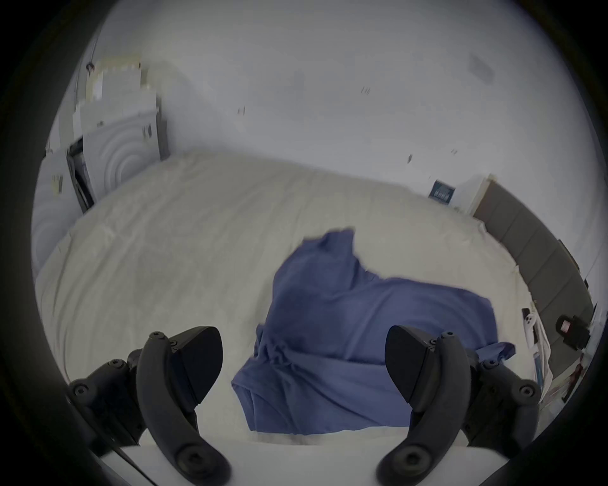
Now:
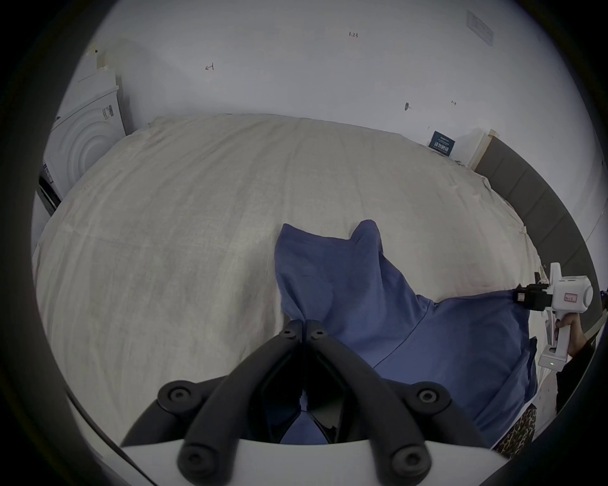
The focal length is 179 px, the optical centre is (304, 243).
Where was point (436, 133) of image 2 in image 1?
[437, 182]
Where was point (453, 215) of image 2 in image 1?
[433, 261]
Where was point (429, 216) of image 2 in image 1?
[407, 262]
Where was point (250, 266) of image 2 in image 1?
[264, 287]
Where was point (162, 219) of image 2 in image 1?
[202, 245]
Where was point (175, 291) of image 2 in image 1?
[210, 296]
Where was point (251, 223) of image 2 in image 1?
[267, 259]
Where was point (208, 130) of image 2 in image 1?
[237, 174]
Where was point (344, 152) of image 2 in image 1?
[345, 206]
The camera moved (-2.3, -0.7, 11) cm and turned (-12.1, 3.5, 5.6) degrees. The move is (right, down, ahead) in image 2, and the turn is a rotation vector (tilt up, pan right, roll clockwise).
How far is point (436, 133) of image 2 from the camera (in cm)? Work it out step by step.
Same point in image 1: (437, 182)
Lens distortion: too large to triangulate
Estimated depth ≈ 69.5 cm
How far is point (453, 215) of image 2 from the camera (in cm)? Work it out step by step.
Same point in image 1: (433, 261)
Lens distortion: too large to triangulate
Estimated depth ≈ 33.9 cm
